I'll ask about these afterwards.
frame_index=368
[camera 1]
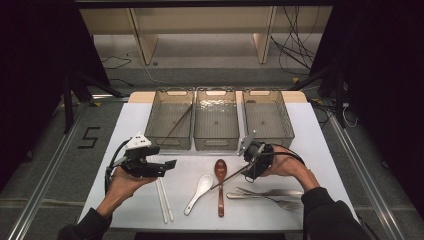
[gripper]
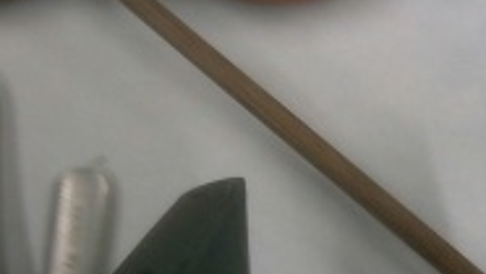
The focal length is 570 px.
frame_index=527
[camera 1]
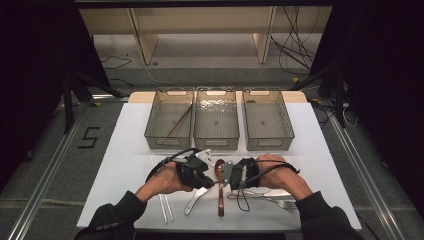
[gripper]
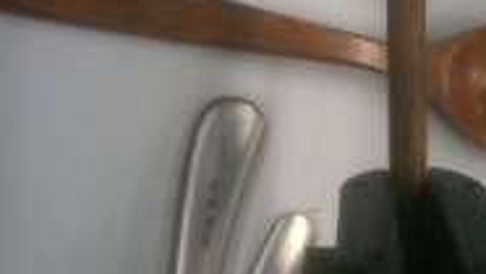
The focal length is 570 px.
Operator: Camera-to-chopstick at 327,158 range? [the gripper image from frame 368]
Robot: Along the camera's viewing axis, the chopstick at 327,158 is 13.8 centimetres out.
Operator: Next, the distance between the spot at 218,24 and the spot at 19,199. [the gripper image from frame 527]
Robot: Measured in 3D, the distance from the spot at 218,24 to the spot at 19,199 is 6.4 centimetres.
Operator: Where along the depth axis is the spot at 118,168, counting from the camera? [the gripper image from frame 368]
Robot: The camera is separated from the spot at 118,168 by 14.3 centimetres.
